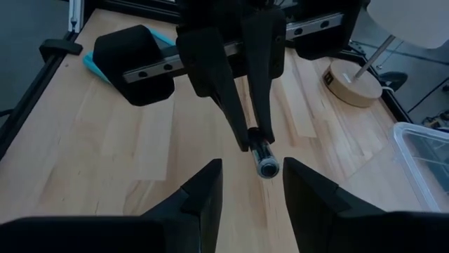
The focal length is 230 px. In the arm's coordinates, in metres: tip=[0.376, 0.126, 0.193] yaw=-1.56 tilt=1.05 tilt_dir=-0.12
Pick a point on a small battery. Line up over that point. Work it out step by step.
Small battery: at (267, 165)
Where the gripper would land: (249, 166)
Offset right in the picture ≈ 0.004 m
Offset up in the picture ≈ -0.004 m
Picture right, in the arm's axes = (cos(yaw), sin(yaw)) = (cos(-1.56), sin(-1.56)) = (0.011, -1.000)
Picture up, in the arm's axes = (-sin(yaw), cos(yaw)) = (1.000, 0.011)
Move = offset right × picture right + offset up × picture up = 0.004 × (0.011, -1.000) + (-0.004) × (1.000, 0.011) = (-0.004, -0.004) m
New position = tip + move = (0.376, 0.126) + (-0.004, -0.004) = (0.372, 0.122) m
Length of the move = √((-0.004)² + (-0.004)²) = 0.006 m
Lined up to begin with (within 0.02 m)? 0.006 < 0.02, so yes
